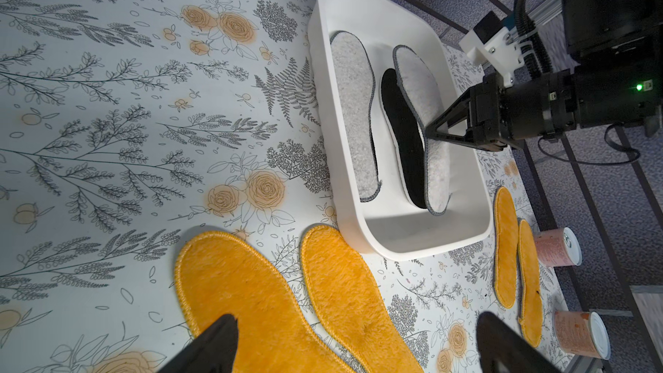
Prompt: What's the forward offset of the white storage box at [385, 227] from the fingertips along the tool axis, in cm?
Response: Approximately 21.1 cm.

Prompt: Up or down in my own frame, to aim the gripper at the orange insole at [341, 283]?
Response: Down.

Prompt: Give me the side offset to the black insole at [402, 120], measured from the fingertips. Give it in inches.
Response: Right by 3.1 in.

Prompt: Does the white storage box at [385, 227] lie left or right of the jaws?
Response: Right.

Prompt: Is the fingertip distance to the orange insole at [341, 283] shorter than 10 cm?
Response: Nope.

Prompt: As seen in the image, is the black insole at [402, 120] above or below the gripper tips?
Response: Above.

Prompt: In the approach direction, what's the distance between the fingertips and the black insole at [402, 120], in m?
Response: Approximately 0.329 m.

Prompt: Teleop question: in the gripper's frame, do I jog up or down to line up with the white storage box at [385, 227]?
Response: Down.

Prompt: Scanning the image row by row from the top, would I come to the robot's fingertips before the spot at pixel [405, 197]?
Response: Nope.

